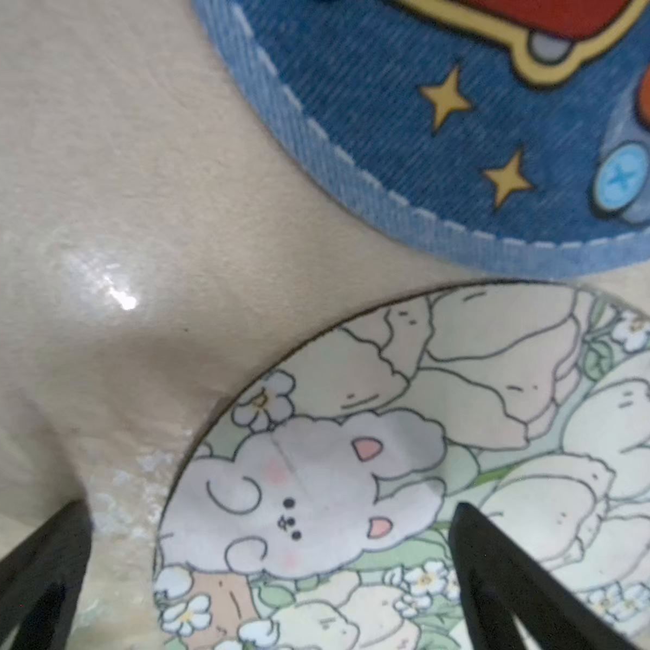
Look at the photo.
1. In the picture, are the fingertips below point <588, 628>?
No.
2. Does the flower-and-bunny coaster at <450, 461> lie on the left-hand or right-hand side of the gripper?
That's right.
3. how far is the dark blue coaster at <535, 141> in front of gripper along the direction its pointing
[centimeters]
Around 1 centimeter to go.
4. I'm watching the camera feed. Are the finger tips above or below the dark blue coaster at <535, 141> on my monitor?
The finger tips appear below the dark blue coaster at <535, 141> in the 2D image.
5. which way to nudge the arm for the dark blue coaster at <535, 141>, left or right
I'd say right.
